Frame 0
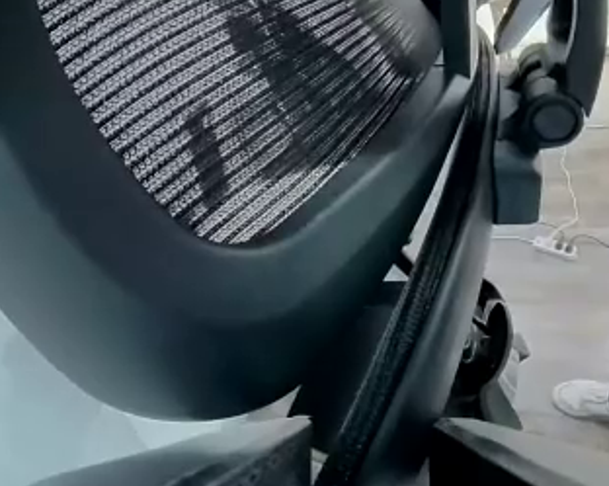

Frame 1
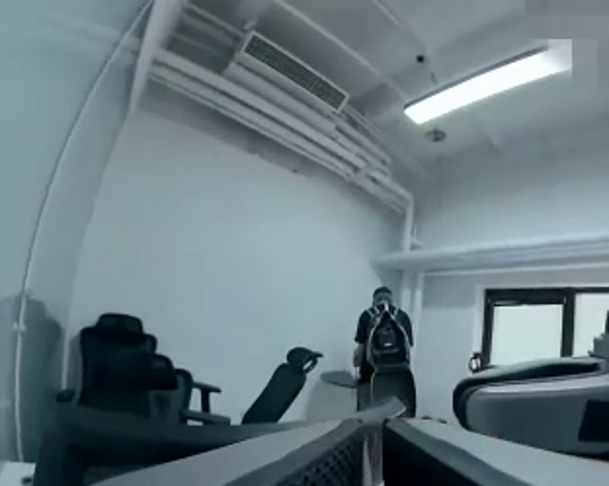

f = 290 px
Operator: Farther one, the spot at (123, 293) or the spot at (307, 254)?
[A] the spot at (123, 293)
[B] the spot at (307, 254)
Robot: [B]
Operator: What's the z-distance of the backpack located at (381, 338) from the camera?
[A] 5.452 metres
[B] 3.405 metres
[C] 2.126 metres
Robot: [C]
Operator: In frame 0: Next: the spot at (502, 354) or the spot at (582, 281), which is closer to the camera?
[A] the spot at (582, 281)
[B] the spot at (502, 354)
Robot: [B]
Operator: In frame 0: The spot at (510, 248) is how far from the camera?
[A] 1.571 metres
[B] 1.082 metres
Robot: [B]
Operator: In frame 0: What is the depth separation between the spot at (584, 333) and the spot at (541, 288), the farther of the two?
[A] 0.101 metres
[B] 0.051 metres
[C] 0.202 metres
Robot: [C]
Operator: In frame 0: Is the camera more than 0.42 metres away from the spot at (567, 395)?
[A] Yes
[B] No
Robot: [A]
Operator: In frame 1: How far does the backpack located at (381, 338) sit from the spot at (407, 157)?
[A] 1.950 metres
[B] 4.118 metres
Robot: [A]
